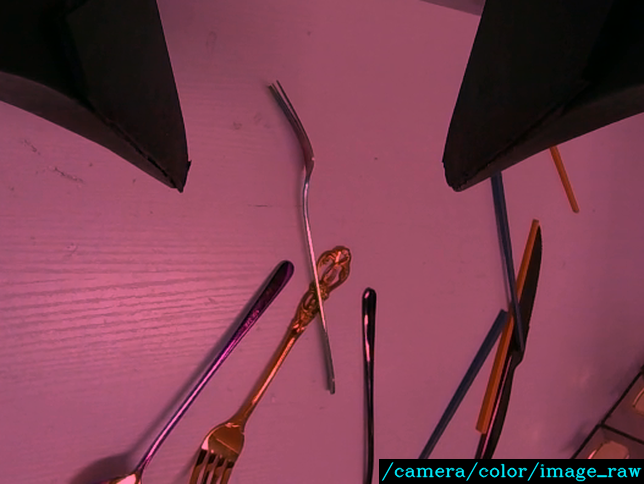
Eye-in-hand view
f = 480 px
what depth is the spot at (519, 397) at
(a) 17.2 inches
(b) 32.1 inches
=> (a) 17.2 inches
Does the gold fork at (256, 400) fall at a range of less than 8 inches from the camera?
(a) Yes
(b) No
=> (b) No
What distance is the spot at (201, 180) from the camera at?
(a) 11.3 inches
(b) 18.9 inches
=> (a) 11.3 inches
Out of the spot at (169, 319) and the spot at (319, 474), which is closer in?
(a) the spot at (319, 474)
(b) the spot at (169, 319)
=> (b) the spot at (169, 319)
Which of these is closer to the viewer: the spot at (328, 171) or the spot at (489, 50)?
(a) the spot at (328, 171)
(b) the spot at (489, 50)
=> (b) the spot at (489, 50)
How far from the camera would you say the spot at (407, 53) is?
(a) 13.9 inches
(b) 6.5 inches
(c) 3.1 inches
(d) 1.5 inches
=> (a) 13.9 inches
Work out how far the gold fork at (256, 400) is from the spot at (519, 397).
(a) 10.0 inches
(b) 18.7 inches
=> (a) 10.0 inches
